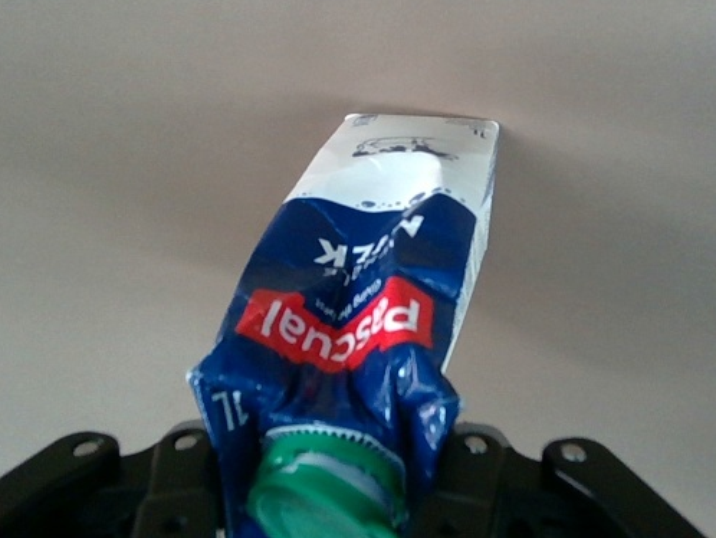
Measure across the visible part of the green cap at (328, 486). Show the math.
Real size ≈ 2.8 cm
Endpoints: (253, 486), (403, 486)
Size in pixels = 403 − 253 = 150 px
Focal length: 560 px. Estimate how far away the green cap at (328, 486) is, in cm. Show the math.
Distance = focal length × real size ÷ size in pixels = 560 × 2.8 ÷ 150 = 10.5 cm
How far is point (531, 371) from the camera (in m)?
0.323
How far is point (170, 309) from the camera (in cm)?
35.0
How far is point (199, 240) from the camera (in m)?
0.323
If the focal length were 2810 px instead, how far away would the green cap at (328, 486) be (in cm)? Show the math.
Distance = focal length × real size ÷ size in pixels = 2810 × 2.8 ÷ 150 = 52.5 cm
